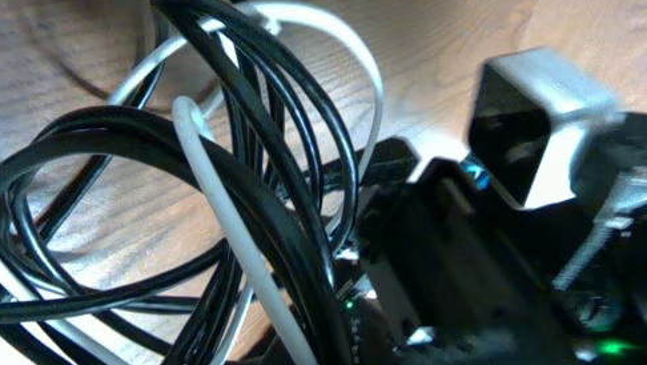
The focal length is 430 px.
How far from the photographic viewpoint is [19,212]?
132mm

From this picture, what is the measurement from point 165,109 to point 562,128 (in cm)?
14.7

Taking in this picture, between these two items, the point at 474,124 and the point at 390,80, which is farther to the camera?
the point at 390,80

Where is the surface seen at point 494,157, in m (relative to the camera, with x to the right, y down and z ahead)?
(0.060, -0.009, 0.151)

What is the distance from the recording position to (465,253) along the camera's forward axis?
0.524 ft

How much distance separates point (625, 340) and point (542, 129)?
15.3 cm

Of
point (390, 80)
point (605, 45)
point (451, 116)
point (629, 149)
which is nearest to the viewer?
point (629, 149)

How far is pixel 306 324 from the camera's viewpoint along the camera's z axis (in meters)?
0.078

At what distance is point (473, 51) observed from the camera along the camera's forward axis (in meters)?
0.546

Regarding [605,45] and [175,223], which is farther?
[605,45]

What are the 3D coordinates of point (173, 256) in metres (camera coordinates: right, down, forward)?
(-0.080, 0.040, 0.232)

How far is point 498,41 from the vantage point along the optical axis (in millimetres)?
629

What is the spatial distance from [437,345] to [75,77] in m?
0.143

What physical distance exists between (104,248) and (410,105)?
1.077ft

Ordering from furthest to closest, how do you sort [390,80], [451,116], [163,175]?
[451,116] > [390,80] > [163,175]

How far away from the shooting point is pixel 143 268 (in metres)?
0.216

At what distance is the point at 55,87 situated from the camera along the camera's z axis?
140 mm

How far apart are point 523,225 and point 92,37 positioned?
16.6cm

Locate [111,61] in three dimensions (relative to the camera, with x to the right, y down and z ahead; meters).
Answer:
(-0.074, -0.042, 0.152)

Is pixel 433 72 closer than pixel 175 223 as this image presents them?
No

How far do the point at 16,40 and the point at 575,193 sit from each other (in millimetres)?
174

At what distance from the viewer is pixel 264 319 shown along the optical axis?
37.4 centimetres

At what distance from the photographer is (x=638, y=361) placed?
203mm
